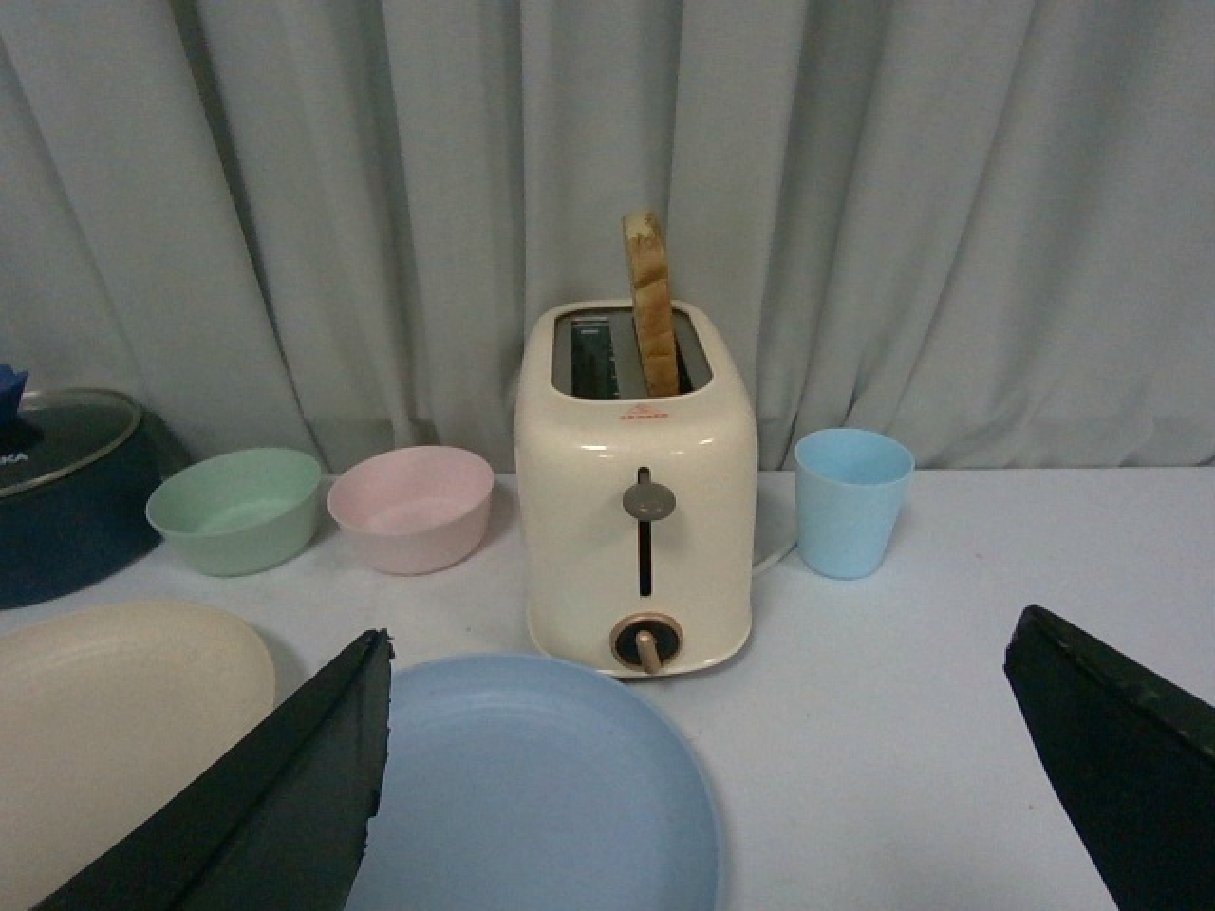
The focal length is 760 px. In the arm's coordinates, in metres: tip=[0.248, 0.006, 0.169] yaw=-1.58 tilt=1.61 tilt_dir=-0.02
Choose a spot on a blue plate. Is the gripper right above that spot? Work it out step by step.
Blue plate: at (542, 788)
Where the gripper would land: below the image
Gap right in the image ≈ -0.048 m
Gap up in the image ≈ 0.178 m
Image right, in the arm's axes = (cos(yaw), sin(yaw)) = (cos(-1.58), sin(-1.58)) = (-0.009, -1.000)
Image up, in the arm's axes = (-sin(yaw), cos(yaw)) = (1.000, -0.009)
Move = gap right × image right + gap up × image up = -0.048 × (-0.009, -1.000) + 0.178 × (1.000, -0.009) = (0.178, 0.046) m
Target = tip + move = (0.248, 0.006) + (0.178, 0.046) = (0.426, 0.052) m
Distance to move = √(0.178² + 0.046²) = 0.184 m
Lined up (within 0.02 m)? 0.184 ≥ 0.02, so no
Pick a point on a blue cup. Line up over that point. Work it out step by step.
Blue cup: at (862, 513)
Where the gripper would land: below the image
Gap right in the image ≈ 0.147 m
Gap up in the image ≈ 0.327 m
Image right, in the arm's axes = (cos(yaw), sin(yaw)) = (cos(-1.58), sin(-1.58)) = (-0.009, -1.000)
Image up, in the arm's axes = (-sin(yaw), cos(yaw)) = (1.000, -0.009)
Move = gap right × image right + gap up × image up = 0.147 × (-0.009, -1.000) + 0.327 × (1.000, -0.009) = (0.326, -0.150) m
Target = tip + move = (0.248, 0.006) + (0.326, -0.150) = (0.574, -0.144) m
Distance to move = √(0.326² + (-0.150)²) = 0.359 m
Lined up before the move (within 0.02 m)? 0.359 ≥ 0.02, so no
